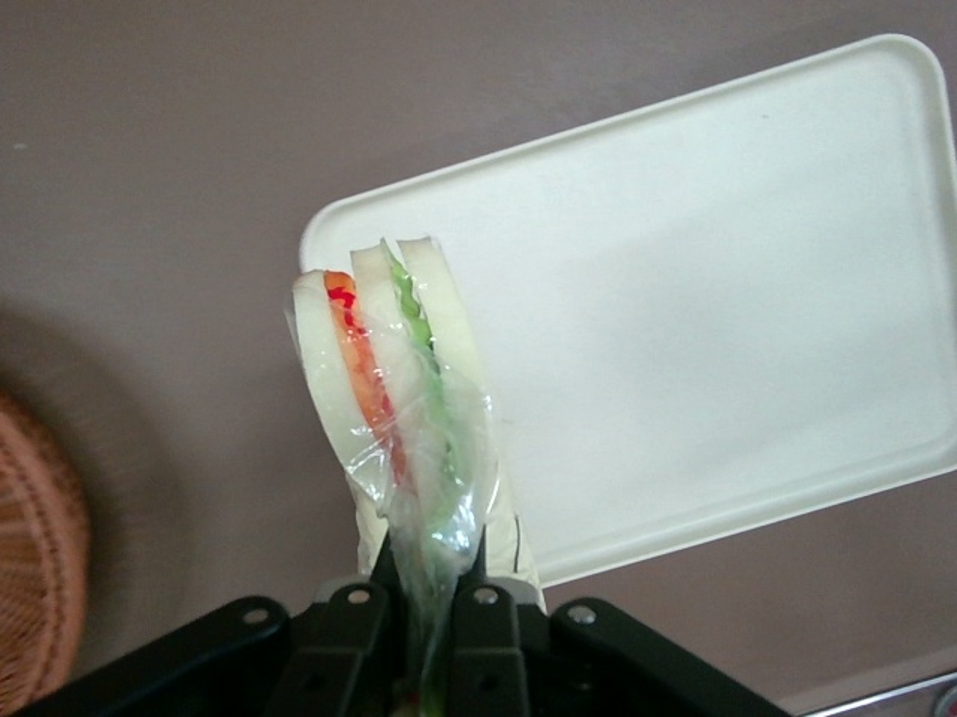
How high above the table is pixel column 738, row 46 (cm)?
0

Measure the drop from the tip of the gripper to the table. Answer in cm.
20

